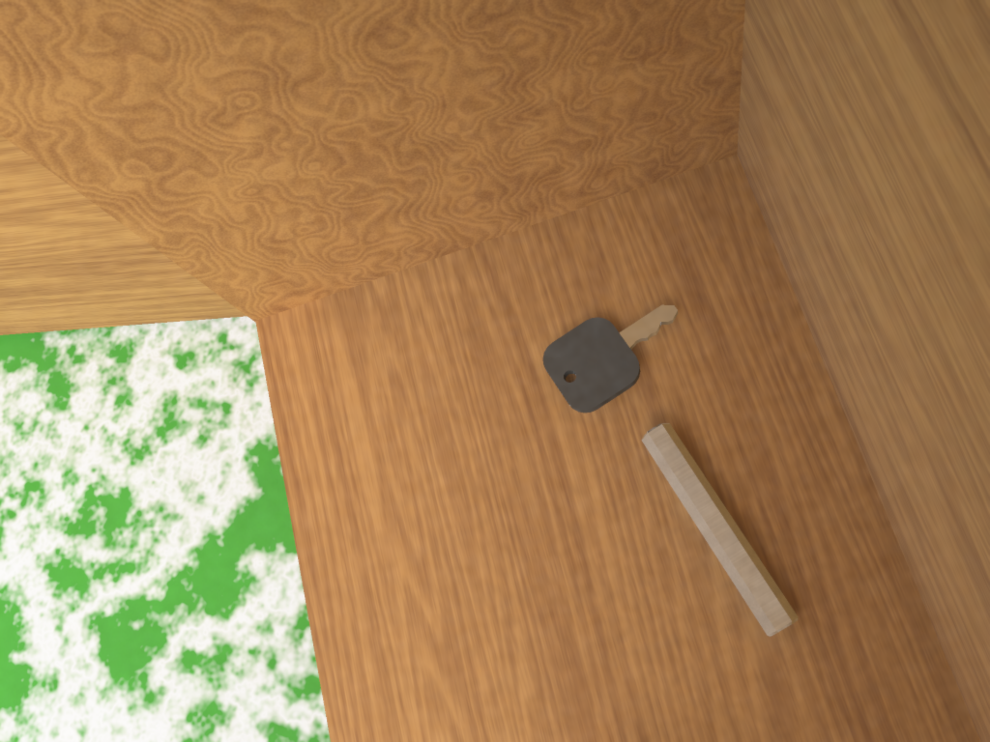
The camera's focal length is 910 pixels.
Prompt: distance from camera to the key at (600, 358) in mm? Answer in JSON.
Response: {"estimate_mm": 281}

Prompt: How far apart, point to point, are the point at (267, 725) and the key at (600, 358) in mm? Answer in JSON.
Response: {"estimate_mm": 157}

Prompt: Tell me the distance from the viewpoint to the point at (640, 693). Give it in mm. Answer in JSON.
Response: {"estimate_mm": 253}

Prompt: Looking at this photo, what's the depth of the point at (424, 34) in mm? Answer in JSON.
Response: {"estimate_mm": 208}

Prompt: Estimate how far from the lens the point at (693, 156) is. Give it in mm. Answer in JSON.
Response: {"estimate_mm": 289}

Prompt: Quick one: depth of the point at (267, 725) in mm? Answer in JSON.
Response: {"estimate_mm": 289}

